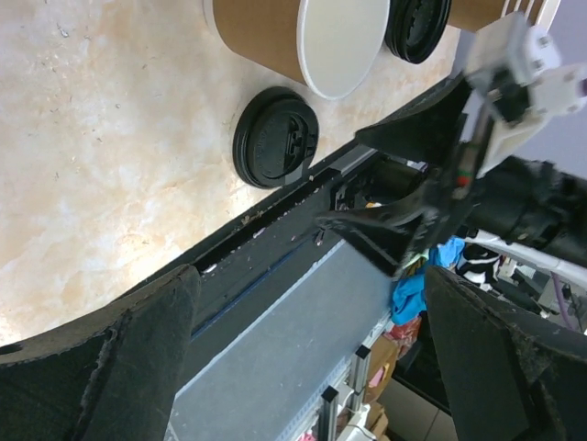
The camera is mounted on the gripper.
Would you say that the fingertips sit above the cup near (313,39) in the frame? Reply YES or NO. NO.
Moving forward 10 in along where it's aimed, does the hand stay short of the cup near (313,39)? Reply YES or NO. NO.
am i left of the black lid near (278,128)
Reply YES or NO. NO.
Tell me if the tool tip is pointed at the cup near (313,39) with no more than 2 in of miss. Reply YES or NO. YES.
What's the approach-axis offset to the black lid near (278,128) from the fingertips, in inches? Approx. 7.6 in.
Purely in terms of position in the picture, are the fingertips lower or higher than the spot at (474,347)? Higher.
